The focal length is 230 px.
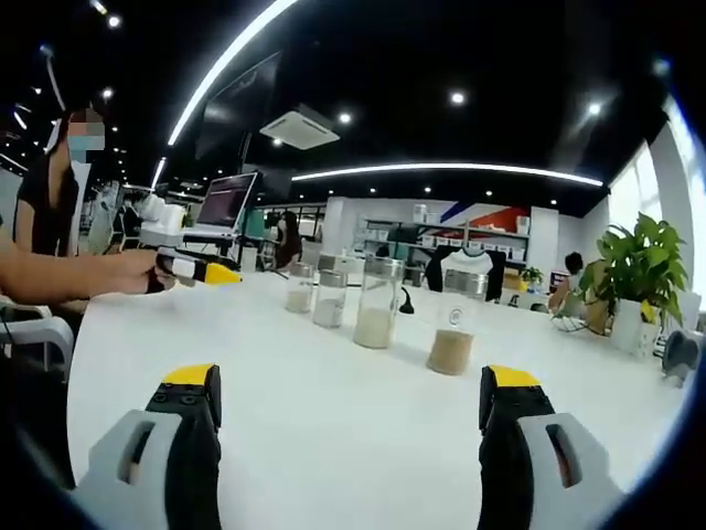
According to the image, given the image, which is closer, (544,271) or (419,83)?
(419,83)

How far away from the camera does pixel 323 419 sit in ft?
0.473

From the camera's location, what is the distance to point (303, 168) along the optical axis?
16.602 ft

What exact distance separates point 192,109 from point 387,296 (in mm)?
3621

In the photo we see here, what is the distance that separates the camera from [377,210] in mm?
5897

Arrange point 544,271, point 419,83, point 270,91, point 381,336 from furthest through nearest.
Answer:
point 544,271 > point 419,83 > point 270,91 > point 381,336

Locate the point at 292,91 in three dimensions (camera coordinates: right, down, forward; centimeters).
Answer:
(-77.6, -235.4, 245.4)

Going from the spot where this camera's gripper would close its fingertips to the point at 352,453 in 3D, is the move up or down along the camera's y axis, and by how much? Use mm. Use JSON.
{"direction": "down", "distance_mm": 63}

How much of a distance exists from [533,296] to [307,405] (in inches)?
107.30

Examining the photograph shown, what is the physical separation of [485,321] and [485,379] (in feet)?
1.749

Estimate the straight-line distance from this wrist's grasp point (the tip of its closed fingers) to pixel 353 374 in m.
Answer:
0.110

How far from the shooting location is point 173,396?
6.1 cm

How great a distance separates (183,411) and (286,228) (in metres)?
2.365

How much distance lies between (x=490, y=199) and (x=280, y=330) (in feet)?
18.135

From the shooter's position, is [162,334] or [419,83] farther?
[419,83]

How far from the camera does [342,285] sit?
356 millimetres

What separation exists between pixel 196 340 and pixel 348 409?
181 millimetres

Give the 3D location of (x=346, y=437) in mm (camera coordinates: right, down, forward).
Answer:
(-2, 117, 126)

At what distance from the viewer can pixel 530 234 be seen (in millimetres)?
3724

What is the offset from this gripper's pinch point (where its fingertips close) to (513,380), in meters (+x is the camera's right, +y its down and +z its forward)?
(0.066, -0.001, -0.048)

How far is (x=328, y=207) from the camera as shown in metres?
5.949

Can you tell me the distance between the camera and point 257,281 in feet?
2.095

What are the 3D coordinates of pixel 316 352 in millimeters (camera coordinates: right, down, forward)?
(-41, 105, 262)

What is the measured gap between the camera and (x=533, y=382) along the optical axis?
7.3 centimetres

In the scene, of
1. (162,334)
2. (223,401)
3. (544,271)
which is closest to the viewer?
(223,401)

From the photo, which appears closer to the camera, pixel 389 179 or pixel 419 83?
pixel 419 83

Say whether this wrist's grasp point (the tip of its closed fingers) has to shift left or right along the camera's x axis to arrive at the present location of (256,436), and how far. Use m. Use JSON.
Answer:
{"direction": "left", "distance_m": 0.071}
